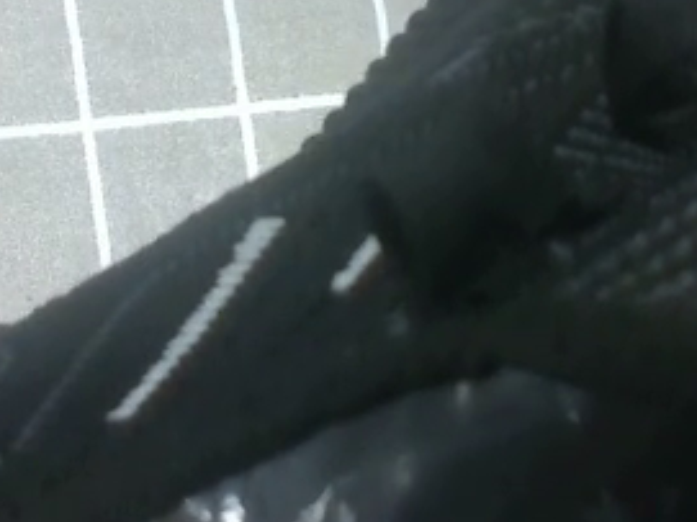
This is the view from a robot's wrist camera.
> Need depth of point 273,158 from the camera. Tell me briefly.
It's 381 mm away.
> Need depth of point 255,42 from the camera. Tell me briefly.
It's 382 mm away.
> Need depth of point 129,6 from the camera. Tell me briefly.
It's 372 mm away.
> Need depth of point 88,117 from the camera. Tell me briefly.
It's 367 mm away.
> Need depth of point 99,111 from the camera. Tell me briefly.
It's 368 mm away.
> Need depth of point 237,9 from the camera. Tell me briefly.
It's 381 mm away.
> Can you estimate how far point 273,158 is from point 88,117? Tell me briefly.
About 47 mm apart.
